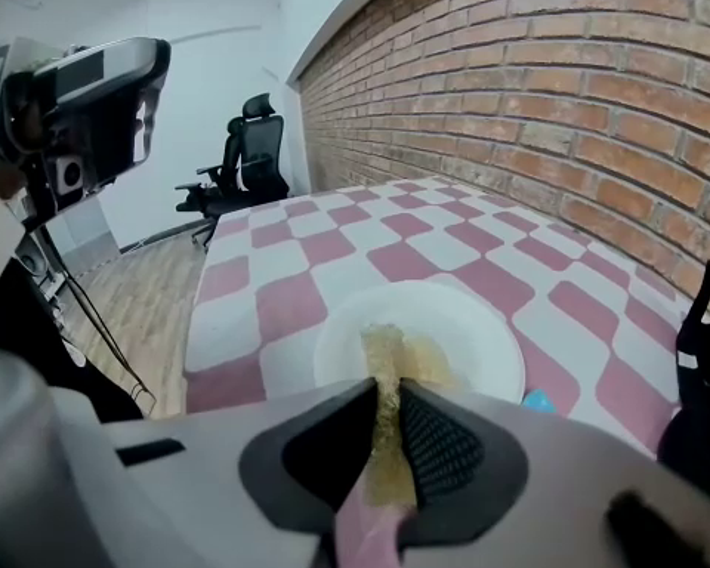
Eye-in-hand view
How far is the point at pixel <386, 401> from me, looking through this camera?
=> About 10.6cm from the camera.
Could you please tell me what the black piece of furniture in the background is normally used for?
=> It is an office chair, which is normally used for sitting on, often at a desk.
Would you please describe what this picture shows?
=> A gripper holds a yellowish, translucent-looking item over a white plate on a table with a pink and white checked covering, with a brick wall alongside and a black office chair in the background.
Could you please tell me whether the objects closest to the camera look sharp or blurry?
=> The objects closest to the camera look rather blurry.
